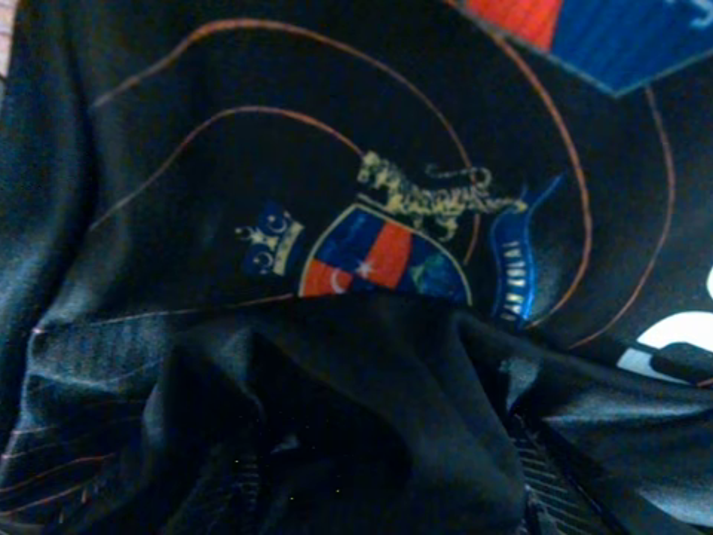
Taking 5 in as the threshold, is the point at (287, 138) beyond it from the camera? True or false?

false

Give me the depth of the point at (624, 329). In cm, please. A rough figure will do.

8 cm.

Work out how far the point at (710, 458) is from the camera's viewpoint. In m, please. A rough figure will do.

Close to 0.09 m.

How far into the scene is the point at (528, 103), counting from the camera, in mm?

The camera is 62 mm from the point at (528, 103).

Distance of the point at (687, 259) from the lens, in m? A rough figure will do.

0.07 m.

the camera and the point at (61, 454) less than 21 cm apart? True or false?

true

